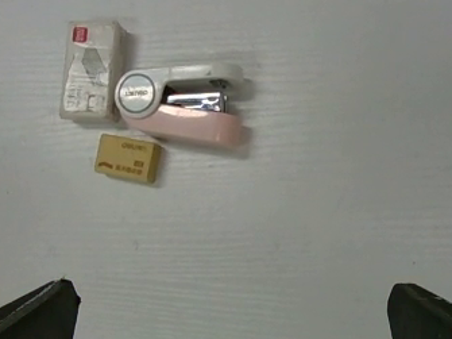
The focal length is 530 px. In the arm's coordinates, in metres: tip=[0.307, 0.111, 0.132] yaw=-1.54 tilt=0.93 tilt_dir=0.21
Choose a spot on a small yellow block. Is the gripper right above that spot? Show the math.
Small yellow block: at (123, 157)
Spot straight below the gripper: (290, 272)
Offset right in the picture ≈ -0.089 m
Offset up in the picture ≈ 0.062 m
Picture right, in the arm's axes = (cos(yaw), sin(yaw)) = (cos(-1.54), sin(-1.54)) = (0.031, -1.000)
Picture up, in the arm's axes = (-sin(yaw), cos(yaw)) = (1.000, 0.031)
Move = offset right × picture right + offset up × picture up = -0.089 × (0.031, -1.000) + 0.062 × (1.000, 0.031) = (0.059, 0.091) m
Goal = tip + move = (0.307, 0.111) + (0.059, 0.091) = (0.366, 0.202) m
Length of the move = √(0.059² + 0.091²) = 0.108 m
Lined up (within 0.02 m)? 0.108 ≥ 0.02, so no
